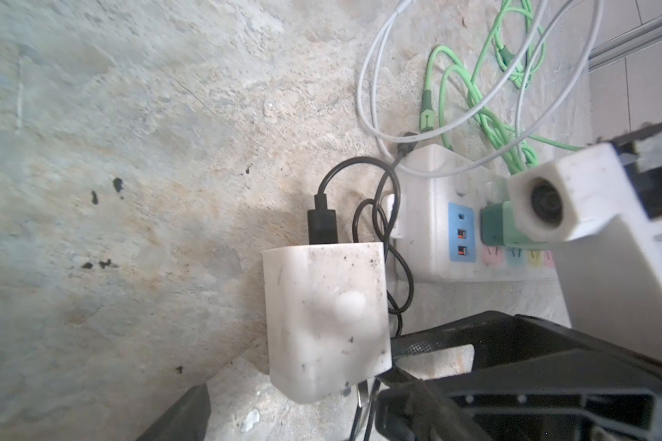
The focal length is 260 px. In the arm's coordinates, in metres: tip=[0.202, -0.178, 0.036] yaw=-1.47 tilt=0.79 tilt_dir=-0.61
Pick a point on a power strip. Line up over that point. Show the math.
Power strip: pixel (440, 245)
Going straight down, the gripper lands at: (302, 396)
Gap right in the image ≈ 0.093 m
Gap up in the image ≈ 0.058 m
Image right, in the arm's axes = (cos(yaw), sin(yaw)) = (cos(-1.47), sin(-1.47)) = (0.101, -0.995)
Image up, in the arm's axes = (-sin(yaw), cos(yaw)) = (0.995, 0.101)
Move = gap right × image right + gap up × image up = 0.093 × (0.101, -0.995) + 0.058 × (0.995, 0.101) = (0.067, -0.087) m
New position = tip + move = (0.202, -0.178) + (0.067, -0.087) = (0.269, -0.265) m
Length of the move = √(0.067² + (-0.087)²) = 0.110 m
Lined up already (within 0.02 m)? 0.110 ≥ 0.02, so no
